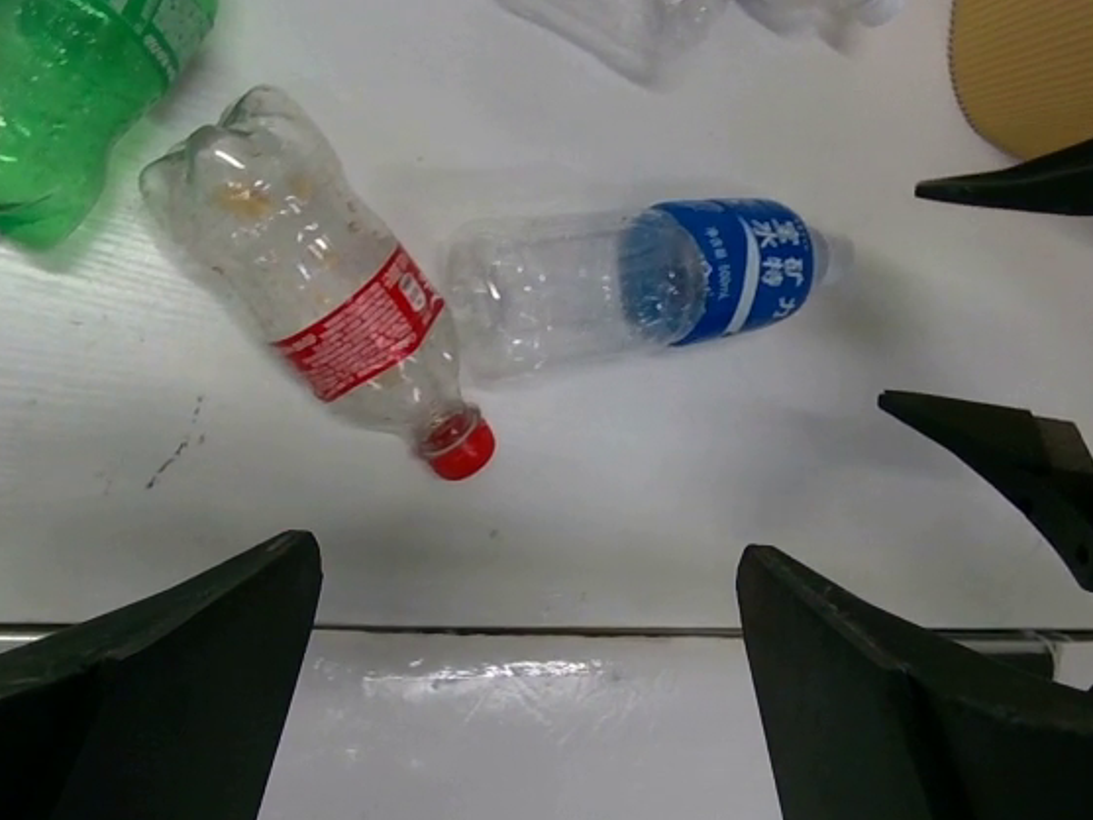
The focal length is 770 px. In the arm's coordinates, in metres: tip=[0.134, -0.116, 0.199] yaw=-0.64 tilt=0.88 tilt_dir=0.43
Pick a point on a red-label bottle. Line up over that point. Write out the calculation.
Red-label bottle: at (330, 308)
Where the gripper would land: (306, 452)
Offset right in the image ≈ -0.001 m
Offset up in the image ≈ 0.055 m
Image right, in the arm's axes = (cos(yaw), sin(yaw)) = (cos(-0.64), sin(-0.64)) = (0.802, -0.597)
Image up, in the arm's axes = (-sin(yaw), cos(yaw)) = (0.597, 0.802)
Move = offset right · image right + offset up · image up = -0.001 · (0.802, -0.597) + 0.055 · (0.597, 0.802) = (0.032, 0.045) m
Target = tip + move = (0.134, -0.116) + (0.032, 0.045) = (0.166, -0.071) m
Length of the move = √(0.032² + 0.045²) = 0.055 m
Lined up to begin with (within 0.02 m)? 0.055 ≥ 0.02, so no
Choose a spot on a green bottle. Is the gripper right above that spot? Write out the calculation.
Green bottle: at (46, 83)
Where the gripper would land: (306, 452)
Offset right in the image ≈ -0.079 m
Offset up in the image ≈ 0.114 m
Image right, in the arm's axes = (cos(yaw), sin(yaw)) = (cos(-0.64), sin(-0.64)) = (0.802, -0.597)
Image up, in the arm's axes = (-sin(yaw), cos(yaw)) = (0.597, 0.802)
Move = offset right · image right + offset up · image up = -0.079 · (0.802, -0.597) + 0.114 · (0.597, 0.802) = (0.005, 0.139) m
Target = tip + move = (0.134, -0.116) + (0.005, 0.139) = (0.139, 0.023) m
Length of the move = √(0.005² + 0.139²) = 0.139 m
Lined up (within 0.02 m)? 0.139 ≥ 0.02, so no
